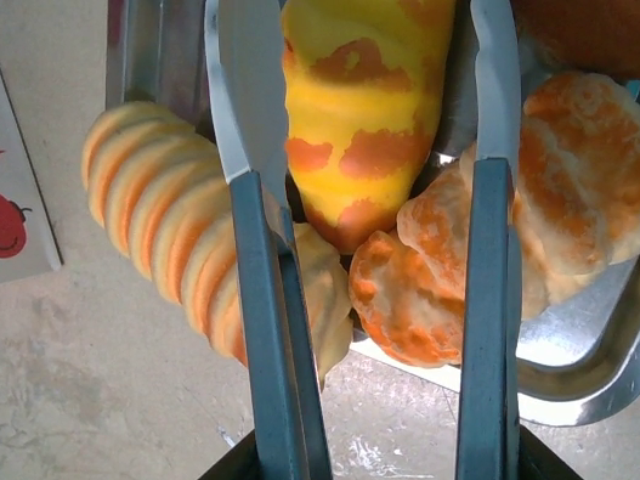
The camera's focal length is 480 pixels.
**Relative to the gripper, is the ridged loaf @ (162, 229) on the right or the left in this photo?**
left

**Toward the yellow pastry @ (357, 108): must the ridged loaf @ (162, 229) shift left or right in the frame?**
right

**Compared with the pale pastry @ (600, 168), is the yellow pastry @ (357, 108) further right or left in the photo?**
left

**Judging by the image, which way, down or up, should the ridged loaf @ (162, 229) go to reach the yellow pastry @ (357, 108)?**
up

**Looking at this image, if the gripper moves 4.4cm forward, will the fingertips travel beyond the ridged loaf @ (162, 229)?**
no

